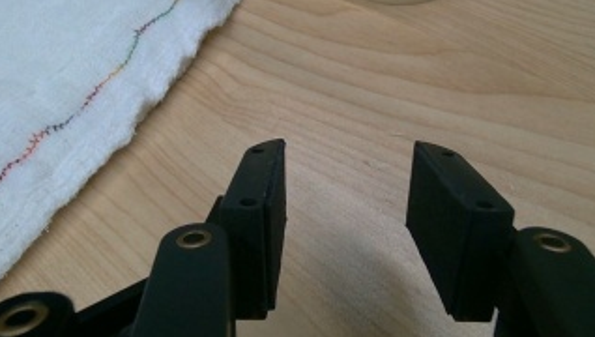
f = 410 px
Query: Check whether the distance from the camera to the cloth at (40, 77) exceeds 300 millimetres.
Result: No.
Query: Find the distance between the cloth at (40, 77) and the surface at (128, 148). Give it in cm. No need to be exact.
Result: 5 centimetres.
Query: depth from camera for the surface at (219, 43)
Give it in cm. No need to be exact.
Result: 18 centimetres.
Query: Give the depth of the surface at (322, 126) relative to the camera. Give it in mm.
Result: 153 millimetres.
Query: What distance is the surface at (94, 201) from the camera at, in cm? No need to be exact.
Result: 14 centimetres.
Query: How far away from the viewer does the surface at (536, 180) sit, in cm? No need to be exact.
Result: 13 centimetres.
